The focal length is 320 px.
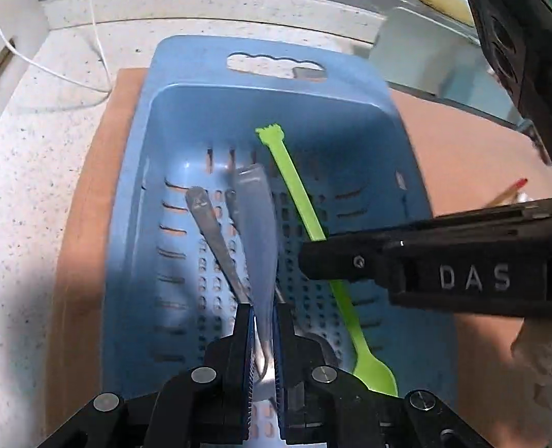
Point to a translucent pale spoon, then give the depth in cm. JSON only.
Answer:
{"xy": [256, 218], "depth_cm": 13.8}

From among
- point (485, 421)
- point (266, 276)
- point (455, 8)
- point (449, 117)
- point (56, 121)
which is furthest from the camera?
point (455, 8)

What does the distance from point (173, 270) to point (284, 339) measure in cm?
13.2

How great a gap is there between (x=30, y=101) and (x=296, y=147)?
28.7 cm

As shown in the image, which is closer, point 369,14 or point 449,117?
point 449,117

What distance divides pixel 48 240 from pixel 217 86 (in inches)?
6.78

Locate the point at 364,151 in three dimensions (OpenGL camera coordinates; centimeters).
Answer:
(7.1, 5.7, -24.1)

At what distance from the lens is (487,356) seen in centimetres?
20.7

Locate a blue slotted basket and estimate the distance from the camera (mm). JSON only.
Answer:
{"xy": [392, 136], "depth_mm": 211}

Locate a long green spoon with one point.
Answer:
(295, 182)

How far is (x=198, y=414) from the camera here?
0.07m

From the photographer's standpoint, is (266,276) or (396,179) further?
(396,179)

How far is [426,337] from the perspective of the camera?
0.541ft

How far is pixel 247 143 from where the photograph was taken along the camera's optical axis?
24.2 cm

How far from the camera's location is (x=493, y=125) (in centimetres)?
34.2

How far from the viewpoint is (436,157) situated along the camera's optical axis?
0.28 m

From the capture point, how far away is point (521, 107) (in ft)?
0.36

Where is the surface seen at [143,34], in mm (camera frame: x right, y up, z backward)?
(-159, 234, -313)

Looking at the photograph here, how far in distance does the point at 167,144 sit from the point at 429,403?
0.22 m

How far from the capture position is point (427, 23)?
0.913 feet
